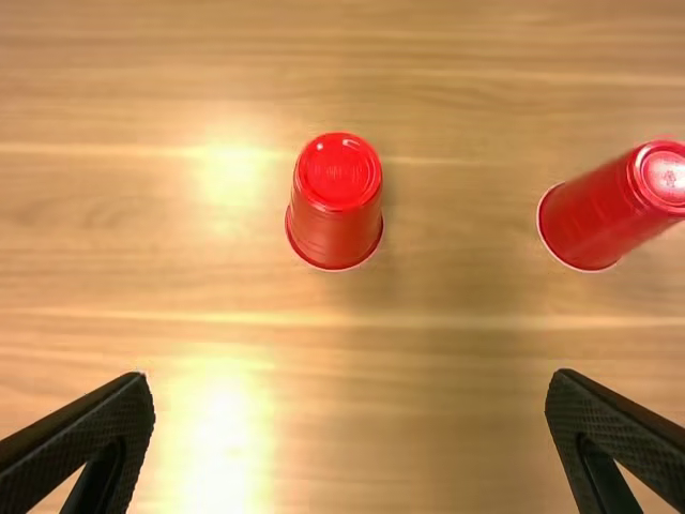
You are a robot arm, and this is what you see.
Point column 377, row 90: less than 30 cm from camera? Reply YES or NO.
NO.
